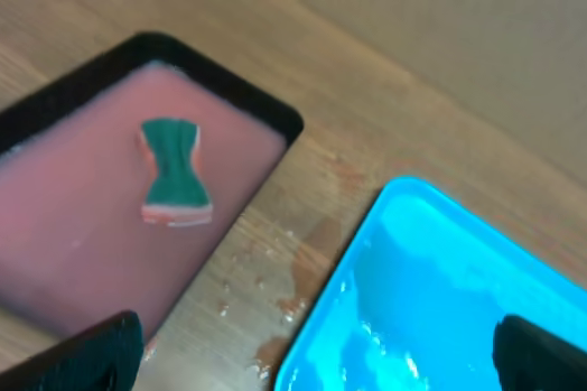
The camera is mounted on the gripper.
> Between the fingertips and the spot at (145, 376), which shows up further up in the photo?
The fingertips.
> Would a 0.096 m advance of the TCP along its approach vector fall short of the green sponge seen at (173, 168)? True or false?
True.
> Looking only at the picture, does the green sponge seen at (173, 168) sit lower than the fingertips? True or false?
False.
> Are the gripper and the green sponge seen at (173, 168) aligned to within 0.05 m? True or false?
False.
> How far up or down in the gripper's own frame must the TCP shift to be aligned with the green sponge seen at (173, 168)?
Down by 0.033 m.
